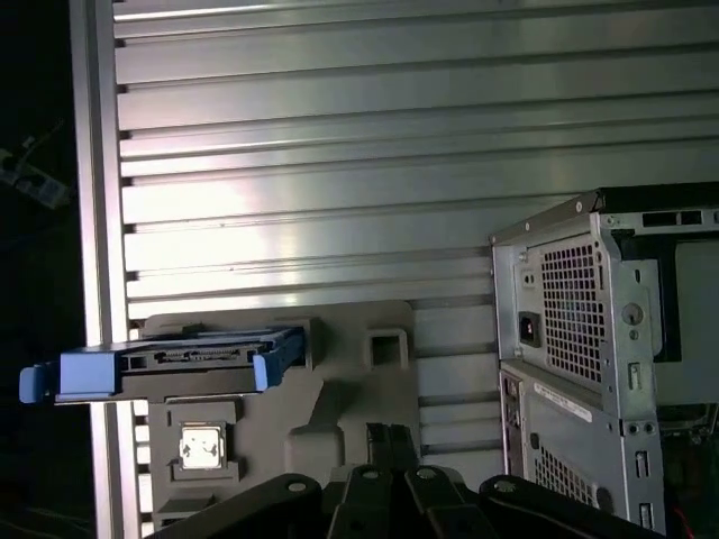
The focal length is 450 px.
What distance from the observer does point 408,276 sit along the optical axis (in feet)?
1.20

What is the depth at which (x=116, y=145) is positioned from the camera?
0.37m

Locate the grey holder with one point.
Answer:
(337,392)

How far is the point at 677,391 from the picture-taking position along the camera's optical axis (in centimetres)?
20.6

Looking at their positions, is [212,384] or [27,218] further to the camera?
[27,218]

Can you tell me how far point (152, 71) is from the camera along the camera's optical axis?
373mm

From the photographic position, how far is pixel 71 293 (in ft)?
3.90

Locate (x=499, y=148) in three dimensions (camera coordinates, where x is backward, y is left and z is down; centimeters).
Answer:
(-37.0, -11.7, -10.6)

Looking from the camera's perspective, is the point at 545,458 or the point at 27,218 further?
the point at 27,218

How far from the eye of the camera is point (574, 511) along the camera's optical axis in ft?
0.32

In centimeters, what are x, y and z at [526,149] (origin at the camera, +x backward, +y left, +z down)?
(-36.9, -13.9, -10.5)

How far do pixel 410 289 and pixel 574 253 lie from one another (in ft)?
0.46

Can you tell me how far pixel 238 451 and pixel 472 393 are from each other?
0.19 meters

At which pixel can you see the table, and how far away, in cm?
(337, 170), 37.0 cm

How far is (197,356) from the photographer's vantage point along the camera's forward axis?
0.21 metres

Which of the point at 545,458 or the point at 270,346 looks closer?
the point at 270,346

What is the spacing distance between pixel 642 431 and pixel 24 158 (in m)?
1.48

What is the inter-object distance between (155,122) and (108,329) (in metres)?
0.18

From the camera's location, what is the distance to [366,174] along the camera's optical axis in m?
0.37
